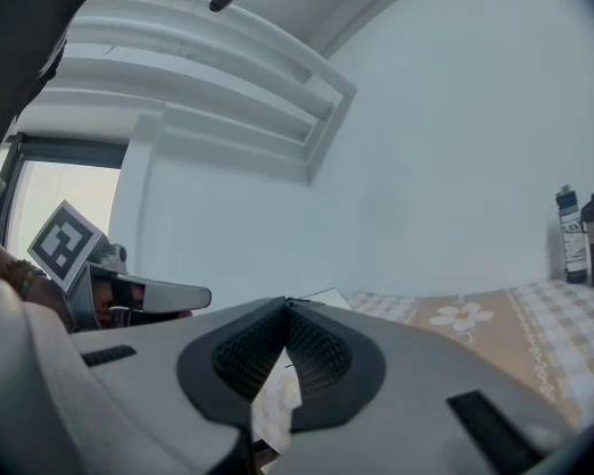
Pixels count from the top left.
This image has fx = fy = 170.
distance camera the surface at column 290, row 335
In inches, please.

Around 4.0 in.

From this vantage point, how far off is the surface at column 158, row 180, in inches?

It's about 22.9 in away.

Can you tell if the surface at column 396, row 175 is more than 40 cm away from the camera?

yes

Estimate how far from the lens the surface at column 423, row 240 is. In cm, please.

Approximately 60.8 cm.

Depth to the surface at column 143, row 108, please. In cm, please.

49.0 cm or so.

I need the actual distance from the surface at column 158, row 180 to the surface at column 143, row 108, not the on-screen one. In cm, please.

Around 38.5 cm.

